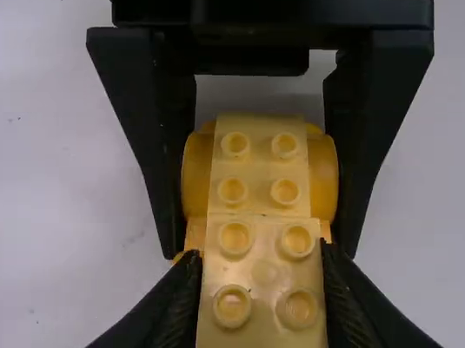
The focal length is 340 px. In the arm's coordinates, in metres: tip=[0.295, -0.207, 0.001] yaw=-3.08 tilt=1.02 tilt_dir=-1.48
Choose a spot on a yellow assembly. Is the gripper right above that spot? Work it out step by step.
Yellow assembly: at (262, 219)
Where the gripper would land: (262, 266)
Error right in the image ≈ 0.000 m
Error up in the image ≈ 0.011 m
Image right, in the arm's axes = (cos(yaw), sin(yaw)) = (cos(-3.08), sin(-3.08)) = (-0.998, -0.062)
Image up, in the arm's axes = (-sin(yaw), cos(yaw)) = (0.062, -0.998)
Move = error right × image right + error up × image up = 0.000 × (-0.998, -0.062) + 0.011 × (0.062, -0.998) = (0.001, -0.011) m
New position = tip + move = (0.295, -0.207) + (0.001, -0.011) = (0.296, -0.218) m
Length of the move = √(0.001² + (-0.011)²) = 0.011 m
Lined up (within 0.02 m)? 0.011 < 0.02, so yes
